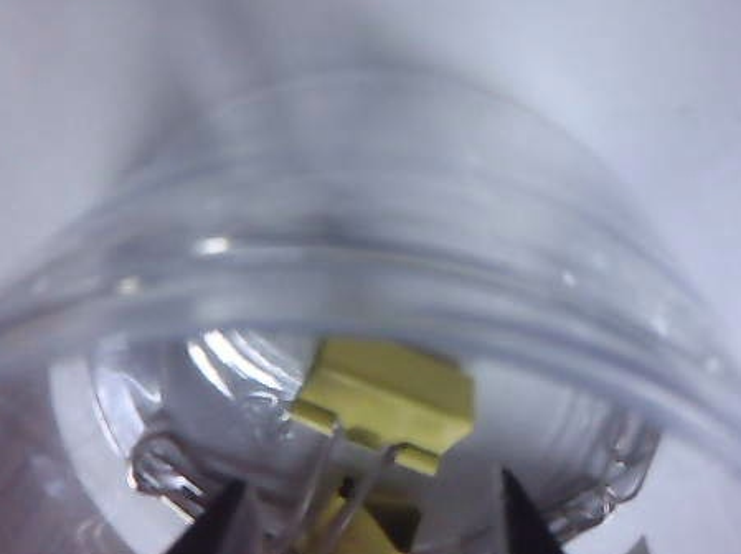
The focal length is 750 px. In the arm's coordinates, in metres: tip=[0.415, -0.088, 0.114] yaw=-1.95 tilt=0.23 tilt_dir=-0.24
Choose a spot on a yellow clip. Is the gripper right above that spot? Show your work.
Yellow clip: at (388, 403)
Going straight down, the gripper lands at: (391, 417)
Error right in the picture ≈ 0.000 m
Error up in the picture ≈ 0.003 m
Picture right, in the arm's axes = (cos(yaw), sin(yaw)) = (cos(-1.95), sin(-1.95)) = (-0.370, -0.929)
Picture up, in the arm's axes = (-sin(yaw), cos(yaw)) = (0.929, -0.370)
Move = error right × picture right + error up × picture up = 0.000 × (-0.370, -0.929) + 0.003 × (0.929, -0.370) = (0.003, -0.001) m
New position = tip + move = (0.415, -0.088) + (0.003, -0.001) = (0.418, -0.089) m
Distance to move = √(0.003² + (-0.001)²) = 0.003 m
Lined up (within 0.02 m)? 0.003 < 0.02, so yes
